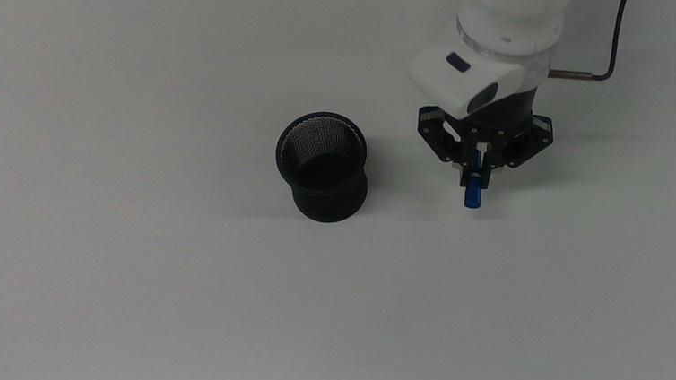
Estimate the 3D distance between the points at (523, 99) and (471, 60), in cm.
7.3
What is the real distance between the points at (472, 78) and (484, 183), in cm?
21.2
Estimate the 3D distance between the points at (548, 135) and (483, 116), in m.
0.089
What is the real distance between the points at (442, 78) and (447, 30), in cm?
4.6
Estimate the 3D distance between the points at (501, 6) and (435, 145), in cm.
21.5
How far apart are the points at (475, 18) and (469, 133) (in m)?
0.151
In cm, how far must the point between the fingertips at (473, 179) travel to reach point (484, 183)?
1.9
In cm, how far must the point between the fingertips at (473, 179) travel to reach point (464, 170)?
3.2
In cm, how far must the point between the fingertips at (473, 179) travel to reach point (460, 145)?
5.5
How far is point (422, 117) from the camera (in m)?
0.765
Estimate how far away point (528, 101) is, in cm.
70.3
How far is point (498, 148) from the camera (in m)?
0.769
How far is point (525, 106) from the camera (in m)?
0.705
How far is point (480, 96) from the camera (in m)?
0.634
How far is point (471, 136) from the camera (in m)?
0.752
